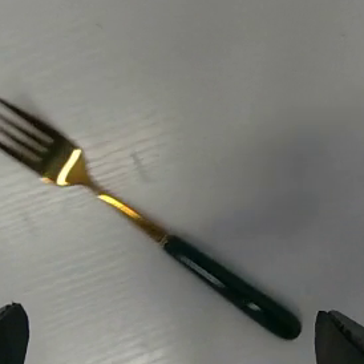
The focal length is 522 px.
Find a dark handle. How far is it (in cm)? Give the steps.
Position in the image: (231, 287)
Edge pixels: (163, 243), (299, 334)
Size in the image = √((299 - 163)² + (334 - 243)²) = 164 px
True size ≈ 8.4 cm
Depth = focal length × true size / size in the image = 522 × 8.4 / 164 = 26.7 cm
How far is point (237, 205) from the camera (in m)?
0.260
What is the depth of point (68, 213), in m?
0.261
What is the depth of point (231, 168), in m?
0.257
